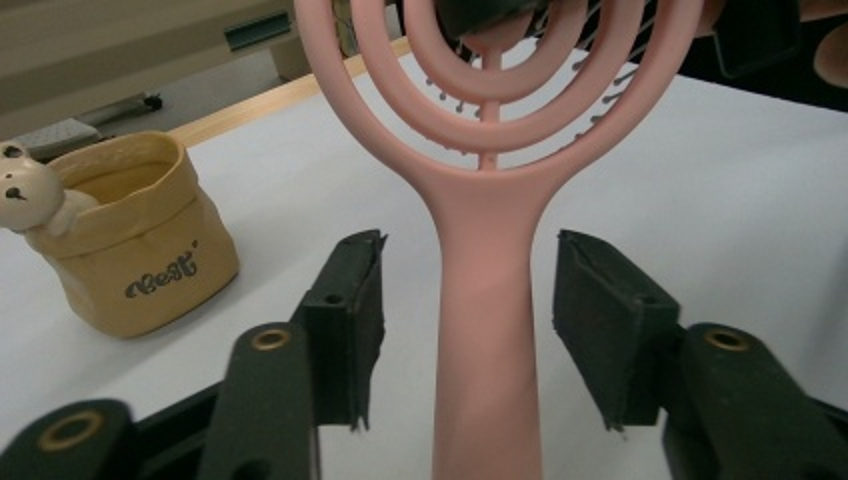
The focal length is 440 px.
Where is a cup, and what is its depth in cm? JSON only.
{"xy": [131, 241], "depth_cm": 19.5}
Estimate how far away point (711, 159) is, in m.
0.30
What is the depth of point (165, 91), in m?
1.98
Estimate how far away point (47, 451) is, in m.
0.05
